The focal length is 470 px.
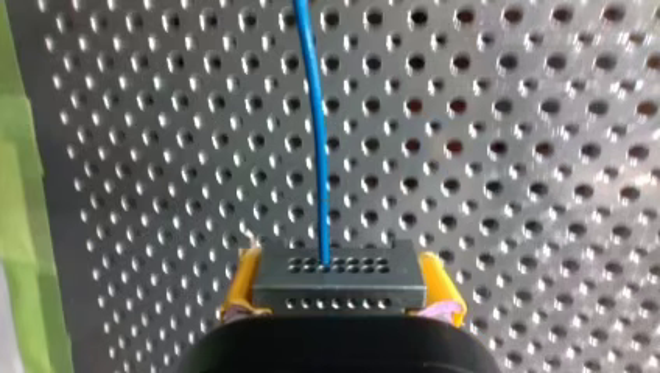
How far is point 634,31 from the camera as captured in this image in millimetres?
198

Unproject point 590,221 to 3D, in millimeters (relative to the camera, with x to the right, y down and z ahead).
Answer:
(125, 11, 227)

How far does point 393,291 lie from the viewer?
10.7 centimetres

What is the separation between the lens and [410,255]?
0.389ft

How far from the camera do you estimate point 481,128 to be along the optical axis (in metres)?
0.22

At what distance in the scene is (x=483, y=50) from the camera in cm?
21.1

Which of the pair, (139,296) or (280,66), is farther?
(139,296)

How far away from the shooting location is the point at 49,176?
27.8 cm

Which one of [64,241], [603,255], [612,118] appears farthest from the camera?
[64,241]

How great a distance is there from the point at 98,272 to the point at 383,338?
27.0 cm

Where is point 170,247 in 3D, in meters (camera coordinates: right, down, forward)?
(-0.096, 0.029, 0.278)

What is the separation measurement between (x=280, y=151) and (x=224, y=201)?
1.77 inches

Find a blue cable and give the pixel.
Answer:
(316, 131)

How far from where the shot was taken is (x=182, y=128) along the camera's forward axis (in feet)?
0.82

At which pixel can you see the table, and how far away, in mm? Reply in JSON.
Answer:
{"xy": [505, 156], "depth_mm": 225}

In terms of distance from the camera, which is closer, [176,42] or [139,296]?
[176,42]

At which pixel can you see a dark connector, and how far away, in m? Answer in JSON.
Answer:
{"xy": [340, 278], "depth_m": 0.110}

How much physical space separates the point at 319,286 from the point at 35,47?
9.30 inches

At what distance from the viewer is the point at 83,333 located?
0.32 meters

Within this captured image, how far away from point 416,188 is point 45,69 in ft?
0.69
